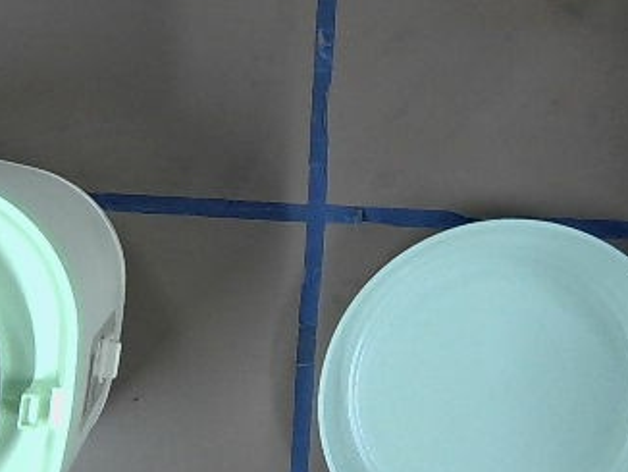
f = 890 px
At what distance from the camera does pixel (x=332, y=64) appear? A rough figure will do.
Seen from the camera, pixel (x=332, y=64) lies at a depth of 48 centimetres.
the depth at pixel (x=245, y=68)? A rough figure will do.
Pixel (x=245, y=68) lies at roughly 48 centimetres from the camera.
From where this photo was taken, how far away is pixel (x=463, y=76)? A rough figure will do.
Along the camera's viewing axis, pixel (x=463, y=76) is 48 centimetres out.
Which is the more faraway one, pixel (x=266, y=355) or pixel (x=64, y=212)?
Of the pair pixel (x=266, y=355) and pixel (x=64, y=212), the one farther out is pixel (x=266, y=355).
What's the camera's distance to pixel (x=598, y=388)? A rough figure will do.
Pixel (x=598, y=388) sits 50 centimetres from the camera.
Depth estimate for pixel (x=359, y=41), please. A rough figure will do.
The distance from the camera to pixel (x=359, y=41) is 48 centimetres.
